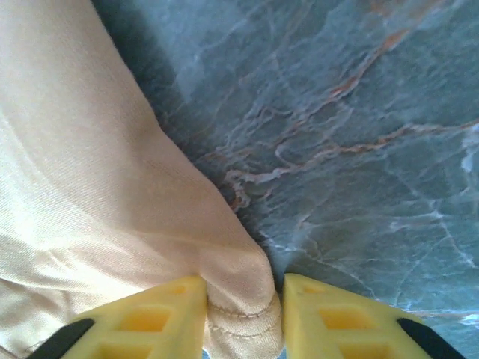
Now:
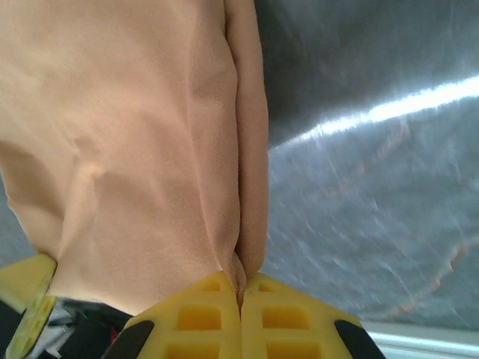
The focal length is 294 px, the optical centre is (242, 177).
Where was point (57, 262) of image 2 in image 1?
out of view
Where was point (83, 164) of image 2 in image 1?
out of view
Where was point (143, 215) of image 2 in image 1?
out of view
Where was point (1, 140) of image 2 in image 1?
out of view
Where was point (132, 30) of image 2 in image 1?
out of view
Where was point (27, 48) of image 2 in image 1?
out of view
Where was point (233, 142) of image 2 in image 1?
moved
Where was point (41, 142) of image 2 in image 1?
out of view
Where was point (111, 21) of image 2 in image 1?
out of view
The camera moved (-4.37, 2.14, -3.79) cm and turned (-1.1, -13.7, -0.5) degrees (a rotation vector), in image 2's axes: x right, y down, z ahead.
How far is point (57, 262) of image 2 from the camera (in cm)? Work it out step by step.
In image 1: out of view, so can't triangulate
Estimated depth ≈ 20.5 cm
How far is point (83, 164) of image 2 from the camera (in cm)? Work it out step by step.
In image 1: out of view, so can't triangulate
Estimated depth ≈ 16.8 cm
